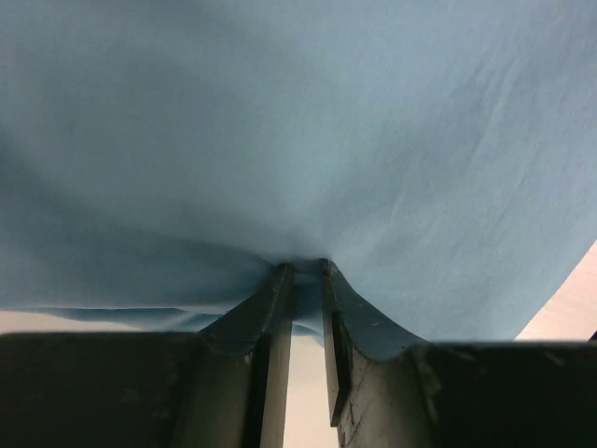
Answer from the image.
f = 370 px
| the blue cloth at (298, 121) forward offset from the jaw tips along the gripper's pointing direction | 0.8 in |
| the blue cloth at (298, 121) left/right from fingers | Left: 0.1 in |
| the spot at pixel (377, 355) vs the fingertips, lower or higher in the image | Lower |
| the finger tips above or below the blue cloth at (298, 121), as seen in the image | Below |
